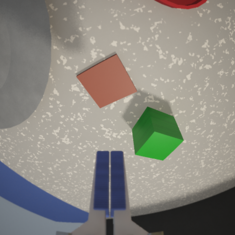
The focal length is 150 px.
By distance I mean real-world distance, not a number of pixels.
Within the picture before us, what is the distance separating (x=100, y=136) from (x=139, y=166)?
114mm

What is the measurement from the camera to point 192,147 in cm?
25.4

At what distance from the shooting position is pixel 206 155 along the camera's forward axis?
277 mm

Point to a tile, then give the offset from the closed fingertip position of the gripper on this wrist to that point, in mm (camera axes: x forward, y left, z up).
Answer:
[107,81], offset (61, 6, 69)

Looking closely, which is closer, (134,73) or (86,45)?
(86,45)

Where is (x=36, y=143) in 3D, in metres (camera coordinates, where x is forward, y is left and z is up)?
(0.237, 0.143, -0.046)

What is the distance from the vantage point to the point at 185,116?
0.204 metres

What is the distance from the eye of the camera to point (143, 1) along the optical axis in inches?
4.36

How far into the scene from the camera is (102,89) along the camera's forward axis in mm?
170

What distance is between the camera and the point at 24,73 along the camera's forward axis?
0.142 meters

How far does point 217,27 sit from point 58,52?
177 mm

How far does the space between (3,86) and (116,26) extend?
15.9 centimetres

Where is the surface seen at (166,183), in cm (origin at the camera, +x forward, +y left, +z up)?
(35.1, -12.7, -16.8)

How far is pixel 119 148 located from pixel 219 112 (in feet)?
0.570

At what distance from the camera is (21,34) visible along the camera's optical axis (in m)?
0.115

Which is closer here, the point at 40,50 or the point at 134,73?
the point at 40,50

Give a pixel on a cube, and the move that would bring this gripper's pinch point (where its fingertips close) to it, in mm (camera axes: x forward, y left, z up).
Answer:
(155, 134), offset (59, -47, 10)

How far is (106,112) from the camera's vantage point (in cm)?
19.6
